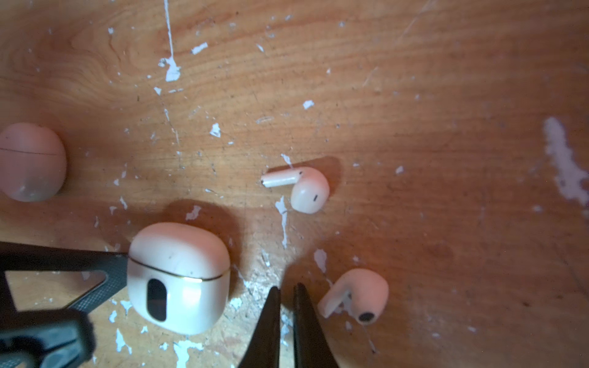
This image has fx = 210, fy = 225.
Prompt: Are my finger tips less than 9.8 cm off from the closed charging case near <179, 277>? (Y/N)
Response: Y

